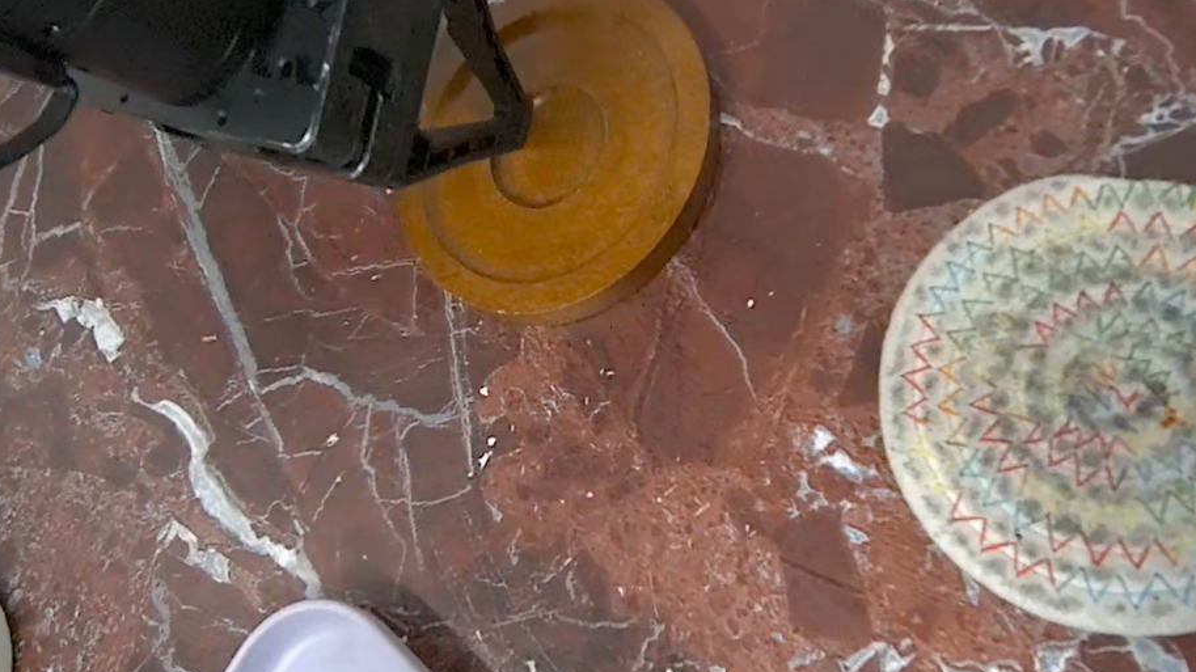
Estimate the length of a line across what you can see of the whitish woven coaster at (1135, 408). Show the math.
Actual size ≈ 10.3 cm
Edges: (1121, 635), (1149, 180)
Apparent size = sqrt((1149 - 1121)^2 + (635 - 180)^2) = 456 px
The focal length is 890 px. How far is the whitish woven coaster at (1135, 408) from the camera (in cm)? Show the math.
Distance = focal length * actual size / apparent size = 890 * 10.3 / 456 = 20.1 cm
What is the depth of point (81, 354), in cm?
35.2
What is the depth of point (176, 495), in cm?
31.7
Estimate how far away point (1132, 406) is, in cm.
21.0
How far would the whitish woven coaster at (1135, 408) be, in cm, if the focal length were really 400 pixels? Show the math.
Distance = focal length * actual size / apparent size = 400 * 10.3 / 456 = 9.0 cm
